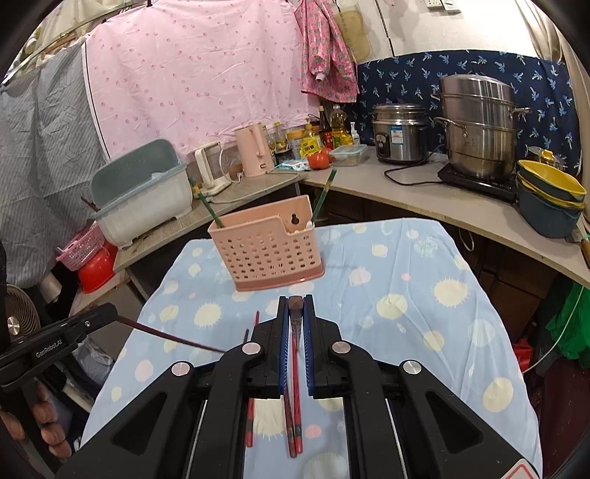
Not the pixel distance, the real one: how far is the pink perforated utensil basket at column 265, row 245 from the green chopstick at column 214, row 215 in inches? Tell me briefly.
About 4.9 in.
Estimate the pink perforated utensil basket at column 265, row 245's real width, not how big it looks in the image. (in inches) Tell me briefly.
Just about 7.2 in.
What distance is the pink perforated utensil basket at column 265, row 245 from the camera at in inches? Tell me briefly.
Around 15.9 in.
